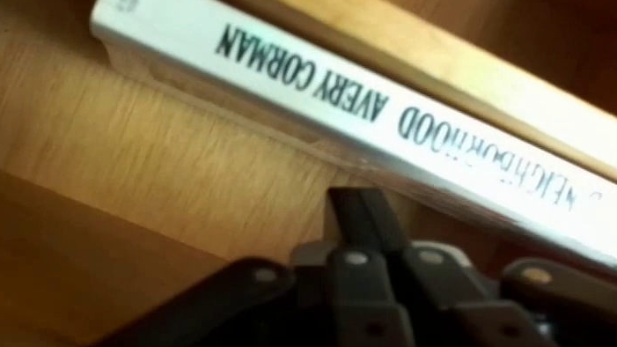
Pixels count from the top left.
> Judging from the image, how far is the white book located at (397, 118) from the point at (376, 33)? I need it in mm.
The real-world distance between the white book located at (397, 118) and the point at (376, 33) is approximately 25 millimeters.
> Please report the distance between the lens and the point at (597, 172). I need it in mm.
The distance between the lens and the point at (597, 172) is 159 millimeters.
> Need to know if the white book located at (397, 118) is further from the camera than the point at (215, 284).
Yes.
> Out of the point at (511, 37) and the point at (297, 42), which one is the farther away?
Between the point at (511, 37) and the point at (297, 42), the greater distance from the camera belongs to the point at (511, 37).
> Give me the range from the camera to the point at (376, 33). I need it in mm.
Measured from the camera, the point at (376, 33) is 131 millimeters away.
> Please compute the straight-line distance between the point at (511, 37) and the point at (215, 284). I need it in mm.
The vector from the point at (511, 37) to the point at (215, 284) has a length of 223 millimeters.
